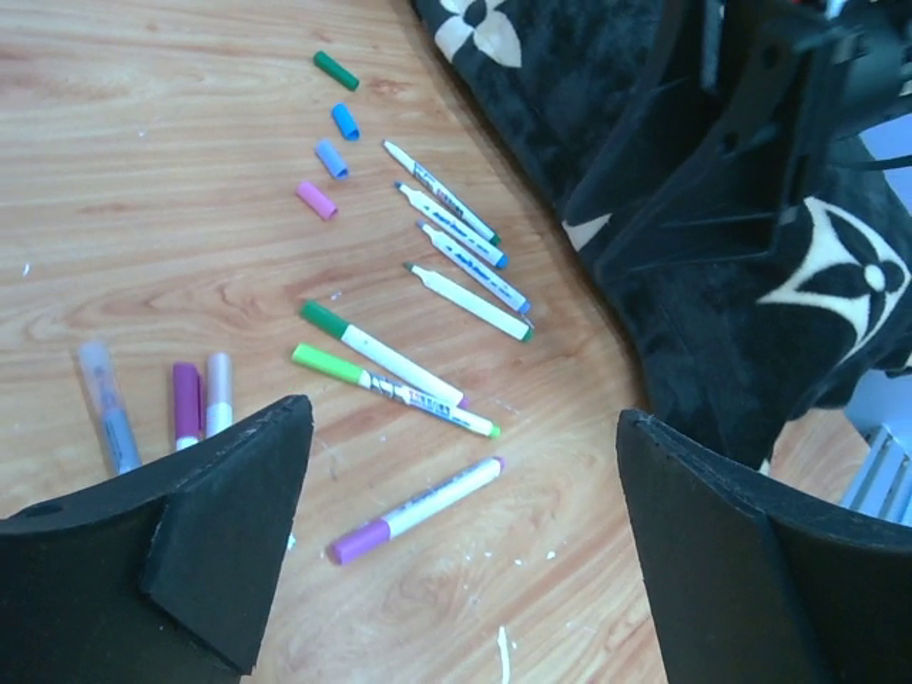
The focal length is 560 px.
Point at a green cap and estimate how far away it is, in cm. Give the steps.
Position in the image: (305, 355)
Edge pixels: (293, 351), (359, 375)
Apparent size = sqrt((359 - 293)**2 + (375 - 351)**2) = 70 px
True size ~ 4.1 cm
Depth = focal length * true size / apparent size = 560 * 4.1 / 70 = 32.8 cm
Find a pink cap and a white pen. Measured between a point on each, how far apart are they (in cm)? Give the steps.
Pink cap: at (308, 193), depth ~ 39.5 cm
White pen: at (409, 164), depth ~ 47.0 cm
Difference across the image ~ 7.9 cm
Depth difference = 47.0 - 39.5 = 7.5 cm
Straight-line distance = sqrt(difference across the image**2 + depth difference**2) = sqrt(7.9**2 + 7.5**2) = 10.9 cm
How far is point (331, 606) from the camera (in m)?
0.28
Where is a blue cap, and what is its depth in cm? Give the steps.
Position in the image: (344, 117)
Edge pixels: (336, 105), (355, 140)
Apparent size = sqrt((355 - 336)**2 + (140 - 105)**2) = 40 px
True size ~ 3.4 cm
Depth = focal length * true size / apparent size = 560 * 3.4 / 40 = 47.6 cm
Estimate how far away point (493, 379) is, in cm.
40.4
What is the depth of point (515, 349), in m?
0.43
